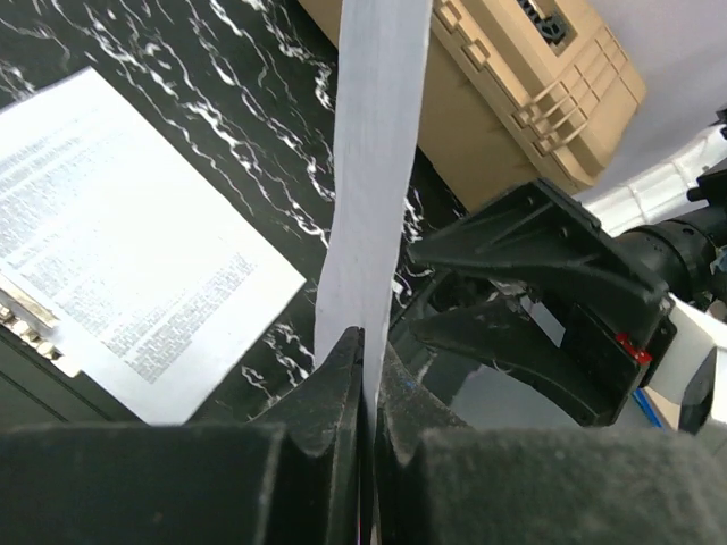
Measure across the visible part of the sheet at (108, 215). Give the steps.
True size ≈ 19.1 cm
Opposite edges: (36, 299), (170, 145)
Size in pixels = sqrt((170 - 36)^2 + (299 - 145)^2) = 204 px
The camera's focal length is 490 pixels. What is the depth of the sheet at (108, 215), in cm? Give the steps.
Depth = focal length * true size / size in pixels = 490 * 19.1 / 204 = 45.9 cm
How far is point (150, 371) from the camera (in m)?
0.43
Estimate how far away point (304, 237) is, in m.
0.55
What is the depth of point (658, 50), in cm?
63.7
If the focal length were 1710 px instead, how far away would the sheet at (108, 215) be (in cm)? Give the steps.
Depth = focal length * true size / size in pixels = 1710 * 19.1 / 204 = 160.1 cm
